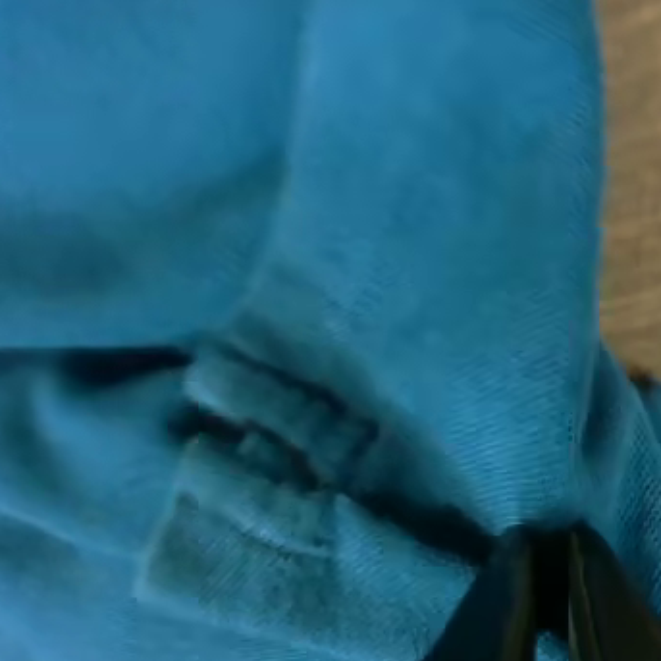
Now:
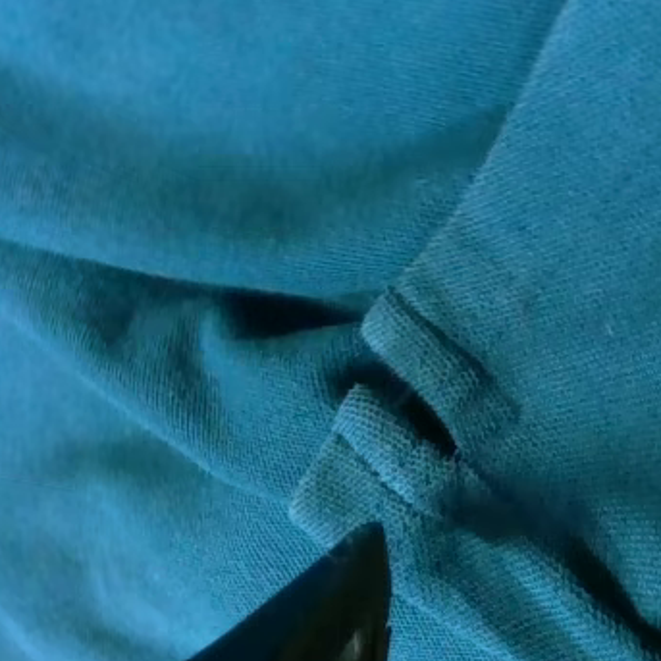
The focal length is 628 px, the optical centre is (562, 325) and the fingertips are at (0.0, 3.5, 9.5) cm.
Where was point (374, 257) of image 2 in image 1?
[198, 297]
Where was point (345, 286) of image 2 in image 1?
[175, 328]
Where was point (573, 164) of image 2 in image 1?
[361, 185]
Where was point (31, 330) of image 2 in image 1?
out of view
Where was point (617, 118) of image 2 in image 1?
[387, 133]
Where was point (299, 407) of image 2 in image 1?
[147, 459]
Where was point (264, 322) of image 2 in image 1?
[101, 372]
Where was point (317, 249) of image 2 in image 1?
[138, 297]
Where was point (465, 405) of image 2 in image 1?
[319, 434]
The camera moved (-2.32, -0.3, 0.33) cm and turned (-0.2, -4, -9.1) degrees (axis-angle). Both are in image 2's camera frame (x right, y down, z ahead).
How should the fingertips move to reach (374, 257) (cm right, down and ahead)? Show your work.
Same point in image 1: (198, 297)
Lens distortion: small
With the camera's turn undone = (198, 297) rotated by (0.2, 4, 9.1) degrees = (263, 244)
Shift in x = 263 - 374 = -111 px
Pixels from centre = 263 - 562 = -299 px
Depth = (focal length * move right - pixels from centre * move ahead) / shift = (628 * (-2.32) - (-299) * 0.33) / (-111) = (-1456.96 - (-98.67)) / (-111) = -1358.29 / (-111) = 12.2 cm
Right of the camera = (x - centre x) * depth / focal length = (374 - 562) * 12.2 / 628 = -3.7 cm
Down from the camera = (y - centre y) * depth / focal length = (257 - 325) * 12.2 / 628 = -1.3 cm
Offset = (right, down, depth) - fingertips = (-3.7, -1.3, 12.2) - (0.0, 3.5, 9.5) = (-3.7, -4.8, 2.7) cm
Would closing now pinch that exact spot? no
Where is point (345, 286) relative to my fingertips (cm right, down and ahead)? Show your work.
Same point in image 1: (175, 328)
Lens distortion: small
With the camera's turn undone = (175, 328) rotated by (0.2, 4, 9.1) degrees = (237, 270)
Shift in x = 237 - 345 = -108 px
Pixels from centre = 237 - 562 = -325 px
Depth = (focal length * move right - pixels from centre * move ahead) / shift = (628 * (-2.32) - (-325) * 0.33) / (-108) = (-1456.96 - (-107.25)) / (-108) = -1349.71 / (-108) = 12.5 cm
Right of the camera = (x - centre x) * depth / focal length = (345 - 562) * 12.5 / 628 = -4.3 cm
Down from the camera = (y - centre y) * depth / focal length = (286 - 325) * 12.5 / 628 = -0.8 cm
Offset = (right, down, depth) - fingertips = (-4.3, -0.8, 12.5) - (0.0, 3.5, 9.5) = (-4.3, -4.3, 3.0) cm
Would closing now pinch that exact spot? no
